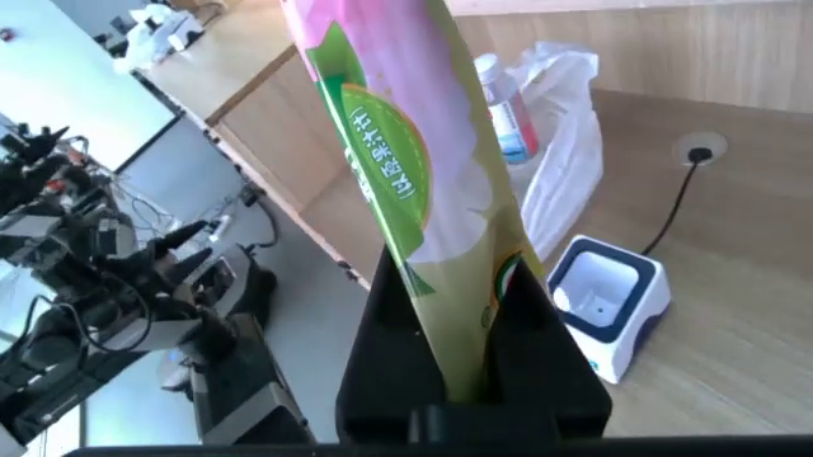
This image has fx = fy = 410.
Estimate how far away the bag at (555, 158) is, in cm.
52.2
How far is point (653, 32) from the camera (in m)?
0.510
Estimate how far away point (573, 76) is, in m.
0.488
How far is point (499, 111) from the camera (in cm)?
52.4
